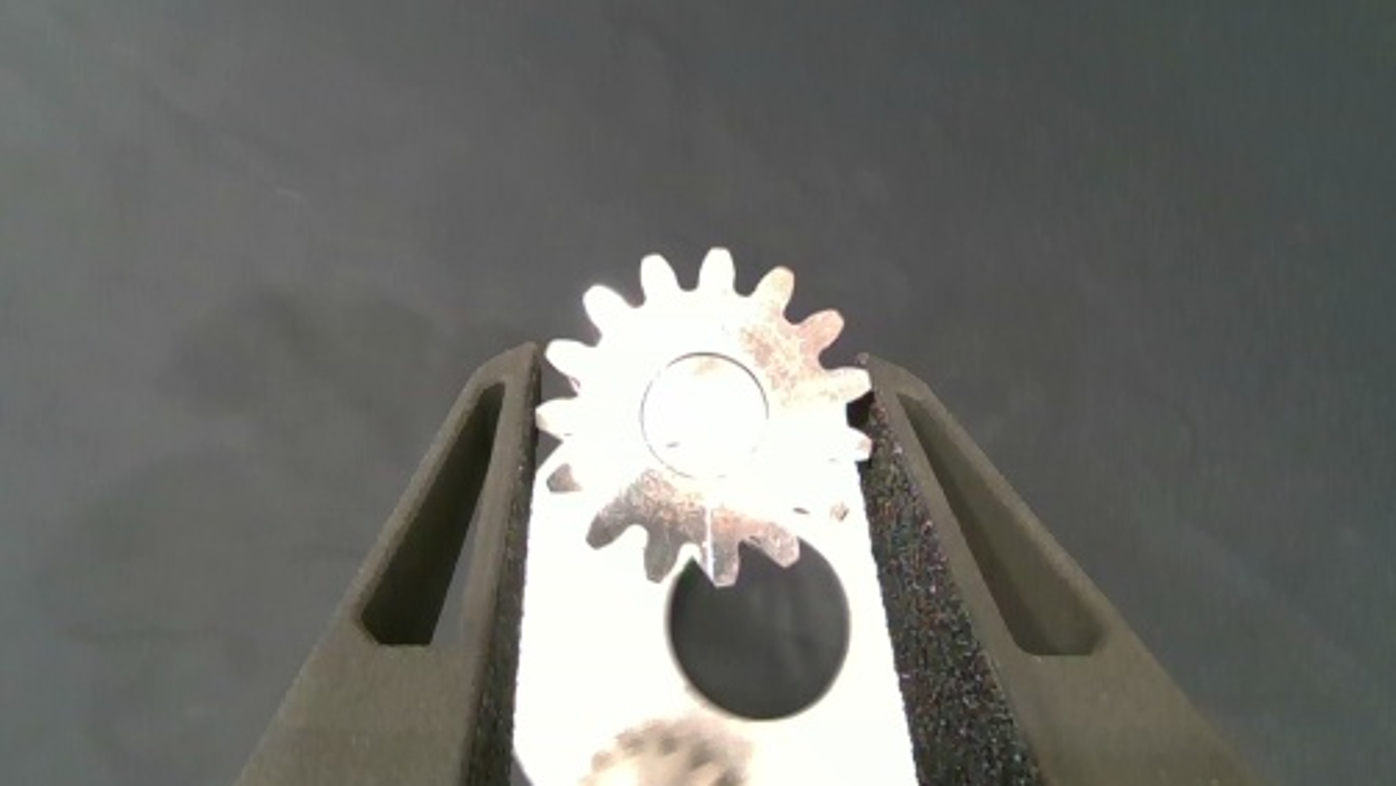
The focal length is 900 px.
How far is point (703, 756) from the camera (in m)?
0.23
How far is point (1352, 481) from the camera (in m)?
0.26
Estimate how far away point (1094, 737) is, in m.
0.07
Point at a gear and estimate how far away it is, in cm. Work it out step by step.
Position in the image: (703, 431)
Edges: (537, 416), (842, 416)
Span in the image = 842 - 537 = 305 px
Actual span ≈ 3.7 cm
Distance from the camera = focal length * actual span / span in the image = 900 * 3.7 / 305 = 10.9 cm
